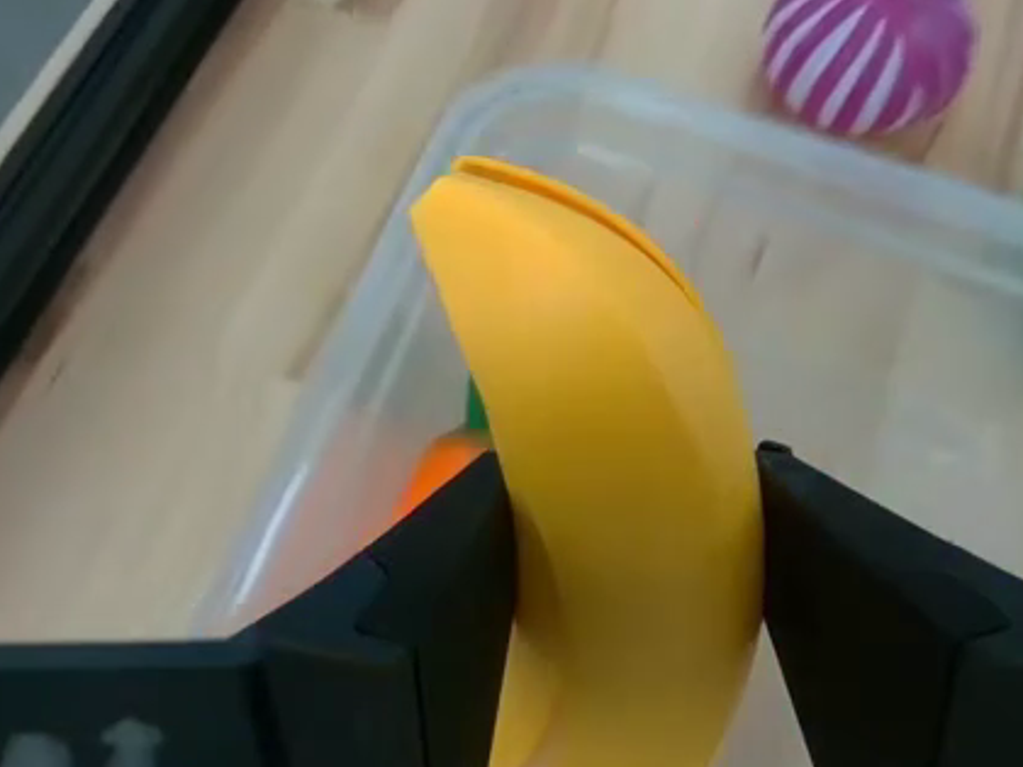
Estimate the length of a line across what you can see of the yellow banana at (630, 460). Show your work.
Actual span ≈ 2.8 cm
Endpoints: (506, 478), (754, 444)
Apparent span = √((754 − 506)² + (478 − 444)²) = 250 px
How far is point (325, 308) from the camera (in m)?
0.220
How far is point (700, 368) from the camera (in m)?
0.083
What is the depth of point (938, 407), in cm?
21.1
